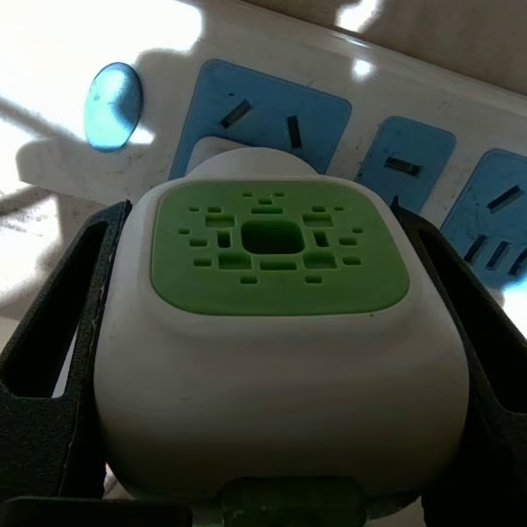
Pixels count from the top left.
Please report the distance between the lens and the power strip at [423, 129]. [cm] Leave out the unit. 12.7
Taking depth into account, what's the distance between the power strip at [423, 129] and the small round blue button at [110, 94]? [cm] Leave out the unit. 7.0
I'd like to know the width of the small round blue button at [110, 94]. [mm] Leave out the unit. 13
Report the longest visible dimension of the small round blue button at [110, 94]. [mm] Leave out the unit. 21
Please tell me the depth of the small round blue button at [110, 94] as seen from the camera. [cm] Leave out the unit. 13.3
